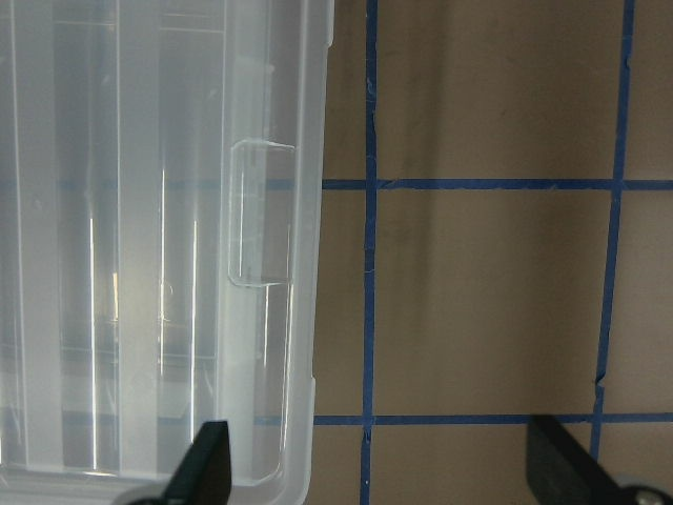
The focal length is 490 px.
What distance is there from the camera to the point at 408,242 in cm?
47.5

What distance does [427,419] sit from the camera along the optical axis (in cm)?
50.2

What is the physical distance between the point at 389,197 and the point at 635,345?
0.959ft

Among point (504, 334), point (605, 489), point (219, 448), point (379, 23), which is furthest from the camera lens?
point (504, 334)

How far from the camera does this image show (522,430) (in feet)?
1.657

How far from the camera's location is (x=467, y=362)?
0.493 m

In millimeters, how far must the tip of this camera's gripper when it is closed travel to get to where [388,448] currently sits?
377

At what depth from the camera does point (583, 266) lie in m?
0.480

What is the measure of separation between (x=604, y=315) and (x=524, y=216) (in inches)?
5.16

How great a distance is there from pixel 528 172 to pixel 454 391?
0.753ft

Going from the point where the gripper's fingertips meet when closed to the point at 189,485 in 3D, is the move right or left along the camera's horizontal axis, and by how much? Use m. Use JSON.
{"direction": "left", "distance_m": 0.046}

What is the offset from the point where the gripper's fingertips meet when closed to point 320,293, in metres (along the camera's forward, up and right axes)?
(0.321, 0.018, -0.030)

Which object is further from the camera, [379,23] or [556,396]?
[556,396]

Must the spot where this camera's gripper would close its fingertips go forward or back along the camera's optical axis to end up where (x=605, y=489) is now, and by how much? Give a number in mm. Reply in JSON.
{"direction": "back", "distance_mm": 52}

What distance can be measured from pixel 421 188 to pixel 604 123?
18.2 centimetres

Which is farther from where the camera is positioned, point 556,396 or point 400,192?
point 556,396

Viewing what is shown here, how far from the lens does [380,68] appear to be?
0.451 meters

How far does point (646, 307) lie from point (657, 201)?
0.106m

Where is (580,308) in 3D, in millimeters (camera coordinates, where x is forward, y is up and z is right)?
(487, -56, 241)

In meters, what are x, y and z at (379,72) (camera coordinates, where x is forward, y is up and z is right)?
(0.451, 0.166, 0.037)

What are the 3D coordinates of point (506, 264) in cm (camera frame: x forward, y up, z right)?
(47.9, -1.2, 16.4)

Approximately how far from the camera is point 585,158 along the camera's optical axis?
465 millimetres

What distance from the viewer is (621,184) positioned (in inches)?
18.46

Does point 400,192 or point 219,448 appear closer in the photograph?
point 219,448

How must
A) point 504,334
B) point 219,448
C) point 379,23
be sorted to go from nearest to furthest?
point 219,448 → point 379,23 → point 504,334

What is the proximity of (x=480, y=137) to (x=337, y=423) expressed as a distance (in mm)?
316

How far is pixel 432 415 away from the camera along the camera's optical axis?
19.73 inches
